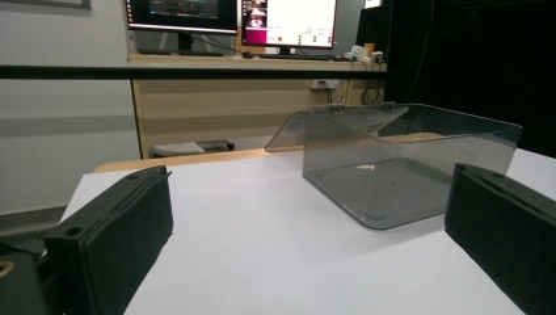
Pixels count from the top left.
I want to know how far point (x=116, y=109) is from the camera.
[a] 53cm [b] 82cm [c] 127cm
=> c
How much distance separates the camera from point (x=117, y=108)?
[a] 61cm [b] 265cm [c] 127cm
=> c
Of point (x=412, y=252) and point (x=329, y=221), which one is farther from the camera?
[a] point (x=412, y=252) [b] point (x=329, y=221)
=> b
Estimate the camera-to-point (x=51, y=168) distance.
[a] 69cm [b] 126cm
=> b
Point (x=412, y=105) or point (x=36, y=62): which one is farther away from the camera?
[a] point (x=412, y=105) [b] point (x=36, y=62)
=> b
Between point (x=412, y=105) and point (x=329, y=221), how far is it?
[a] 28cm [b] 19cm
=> a
